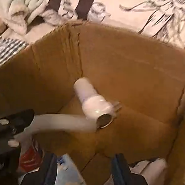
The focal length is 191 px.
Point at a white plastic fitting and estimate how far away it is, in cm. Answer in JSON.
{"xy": [94, 105], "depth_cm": 29.9}
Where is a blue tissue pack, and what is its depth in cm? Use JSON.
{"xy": [68, 178], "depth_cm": 21.3}
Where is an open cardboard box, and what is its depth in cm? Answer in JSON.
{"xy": [133, 37], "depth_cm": 23.6}
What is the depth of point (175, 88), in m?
0.247
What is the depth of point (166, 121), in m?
0.301
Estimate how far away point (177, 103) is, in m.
0.263
